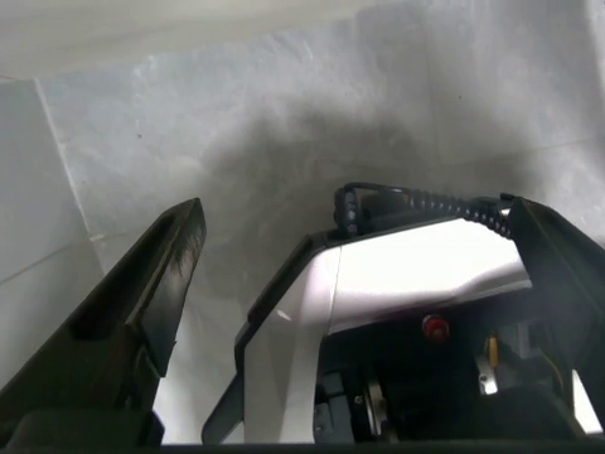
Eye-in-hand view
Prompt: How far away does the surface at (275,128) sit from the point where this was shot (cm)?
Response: 59.9 cm.

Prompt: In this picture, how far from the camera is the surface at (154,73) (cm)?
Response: 56.9 cm.

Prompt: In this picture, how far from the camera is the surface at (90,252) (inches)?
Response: 25.0 in.

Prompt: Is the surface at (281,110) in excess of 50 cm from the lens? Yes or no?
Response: Yes.

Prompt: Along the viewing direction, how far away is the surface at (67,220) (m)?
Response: 0.602 m.

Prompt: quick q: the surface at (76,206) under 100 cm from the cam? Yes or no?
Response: Yes.

